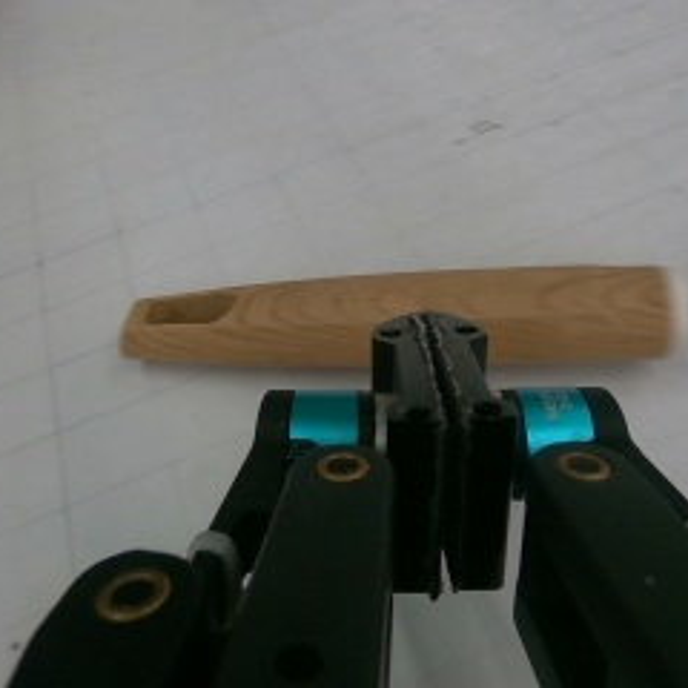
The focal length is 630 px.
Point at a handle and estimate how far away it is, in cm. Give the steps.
Location: (557, 313)
Edge pixels: (127, 322), (668, 312)
Span in pixels = sqrt((668 - 127)^2 + (322 - 312)^2) = 541 px
True span ≈ 11.8 cm
Depth = focal length * true span / span in pixels = 630 * 11.8 / 541 = 13.7 cm
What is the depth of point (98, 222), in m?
0.185
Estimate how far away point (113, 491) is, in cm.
13.4
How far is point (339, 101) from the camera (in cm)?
20.4
